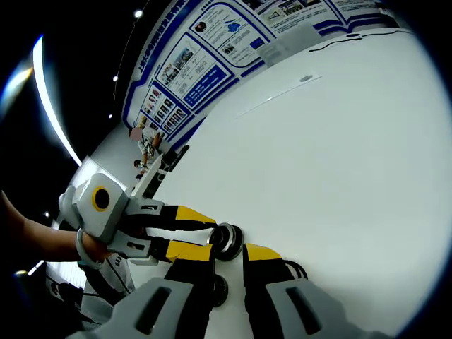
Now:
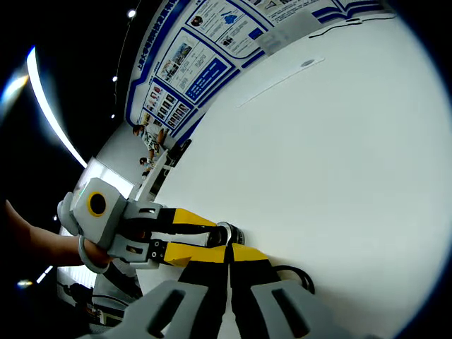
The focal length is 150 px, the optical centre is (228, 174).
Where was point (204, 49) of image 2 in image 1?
[205, 56]
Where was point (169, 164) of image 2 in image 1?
[163, 168]
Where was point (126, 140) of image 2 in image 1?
[120, 142]
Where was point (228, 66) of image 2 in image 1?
[227, 74]
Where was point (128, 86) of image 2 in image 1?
[127, 87]
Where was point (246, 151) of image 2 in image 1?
[245, 159]
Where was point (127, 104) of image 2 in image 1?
[125, 105]
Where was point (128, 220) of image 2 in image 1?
[129, 216]
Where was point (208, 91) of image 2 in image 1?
[206, 98]
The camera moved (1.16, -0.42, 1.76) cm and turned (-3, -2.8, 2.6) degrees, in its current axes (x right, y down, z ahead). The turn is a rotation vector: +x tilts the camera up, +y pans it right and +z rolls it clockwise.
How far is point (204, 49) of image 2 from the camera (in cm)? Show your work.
Same point in image 1: (205, 56)
Lens distortion: too large to triangulate
Depth ≈ 156.1 cm
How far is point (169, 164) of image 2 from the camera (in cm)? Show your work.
Same point in image 1: (163, 168)
Lens distortion: too large to triangulate
Depth ≈ 207.8 cm
